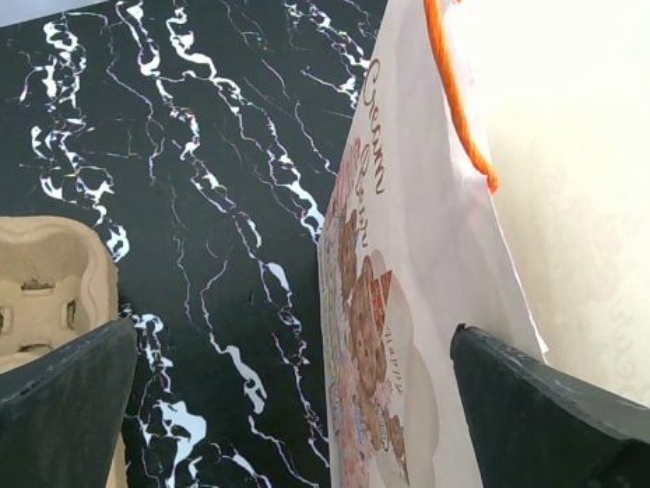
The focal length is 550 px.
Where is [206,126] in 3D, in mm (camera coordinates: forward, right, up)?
(478, -104, 102)

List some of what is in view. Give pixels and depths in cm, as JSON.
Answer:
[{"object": "carrier", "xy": [16, 306], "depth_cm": 34.9}, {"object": "bag", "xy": [414, 334], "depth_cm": 18.8}]

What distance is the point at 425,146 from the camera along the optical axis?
17.5 cm

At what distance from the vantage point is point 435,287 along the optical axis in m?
0.170

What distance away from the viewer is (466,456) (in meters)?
0.152

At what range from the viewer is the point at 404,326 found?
198 mm

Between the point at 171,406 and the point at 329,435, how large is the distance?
0.109m

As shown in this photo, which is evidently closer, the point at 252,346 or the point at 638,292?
the point at 638,292

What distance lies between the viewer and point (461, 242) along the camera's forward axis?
0.151 m

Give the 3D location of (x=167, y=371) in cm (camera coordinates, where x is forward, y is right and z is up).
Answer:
(37.1, -11.0, -8.9)

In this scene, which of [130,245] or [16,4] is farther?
[16,4]

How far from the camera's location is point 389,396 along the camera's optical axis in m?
0.218

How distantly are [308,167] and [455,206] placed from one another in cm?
32.7

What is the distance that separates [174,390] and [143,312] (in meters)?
0.063

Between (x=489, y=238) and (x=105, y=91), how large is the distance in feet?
1.442

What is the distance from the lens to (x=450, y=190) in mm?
155

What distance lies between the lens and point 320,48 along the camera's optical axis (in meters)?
0.543

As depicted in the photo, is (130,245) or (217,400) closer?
(217,400)
